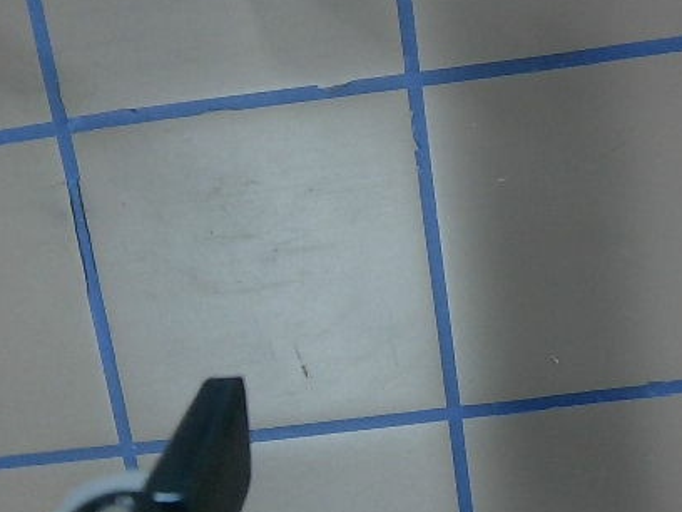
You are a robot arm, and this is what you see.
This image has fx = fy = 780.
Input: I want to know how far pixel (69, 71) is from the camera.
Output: 0.532m
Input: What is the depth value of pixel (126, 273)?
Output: 0.564m
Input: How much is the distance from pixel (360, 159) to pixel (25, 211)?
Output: 0.233m
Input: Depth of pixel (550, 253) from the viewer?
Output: 0.524m
